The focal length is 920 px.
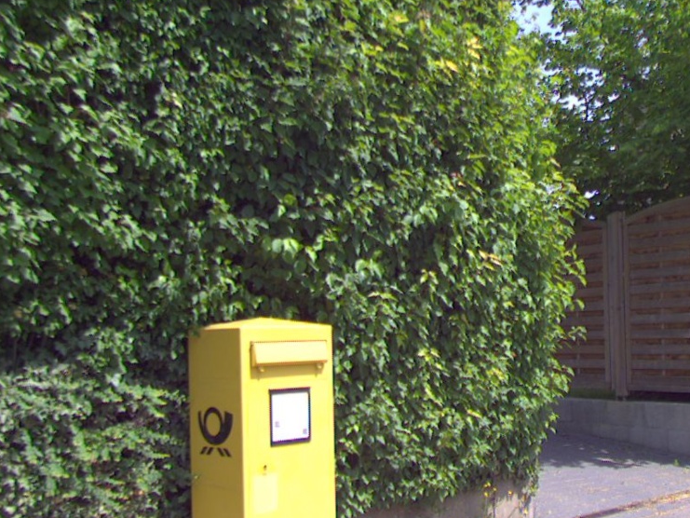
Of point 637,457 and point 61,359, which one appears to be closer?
point 61,359

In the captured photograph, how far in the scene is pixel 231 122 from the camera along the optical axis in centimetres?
399

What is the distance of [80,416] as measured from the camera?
146 inches

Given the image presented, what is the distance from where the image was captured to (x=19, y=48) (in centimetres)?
328

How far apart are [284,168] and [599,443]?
642cm

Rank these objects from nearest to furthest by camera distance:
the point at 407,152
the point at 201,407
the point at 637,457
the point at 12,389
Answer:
1. the point at 12,389
2. the point at 201,407
3. the point at 407,152
4. the point at 637,457

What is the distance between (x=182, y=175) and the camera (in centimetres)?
383

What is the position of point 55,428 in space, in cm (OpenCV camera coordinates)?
(-112, 64, 361)

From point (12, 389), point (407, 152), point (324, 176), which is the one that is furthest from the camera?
point (407, 152)

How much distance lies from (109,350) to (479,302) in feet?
6.94

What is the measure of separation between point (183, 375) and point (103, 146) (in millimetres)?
1040

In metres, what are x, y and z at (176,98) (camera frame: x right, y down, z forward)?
(-0.68, -0.62, 3.86)

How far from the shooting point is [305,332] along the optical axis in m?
3.97

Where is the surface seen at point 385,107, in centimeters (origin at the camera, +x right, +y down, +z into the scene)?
(21, -71, 461)

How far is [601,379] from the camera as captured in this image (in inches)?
399

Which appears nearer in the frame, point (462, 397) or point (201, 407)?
point (201, 407)

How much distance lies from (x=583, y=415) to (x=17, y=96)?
8.11 meters

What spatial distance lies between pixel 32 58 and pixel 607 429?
315 inches

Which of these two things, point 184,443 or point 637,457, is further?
point 637,457

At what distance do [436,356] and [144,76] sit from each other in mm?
2097

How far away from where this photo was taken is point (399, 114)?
183 inches

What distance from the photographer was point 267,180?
4144 millimetres

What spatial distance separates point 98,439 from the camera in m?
3.75
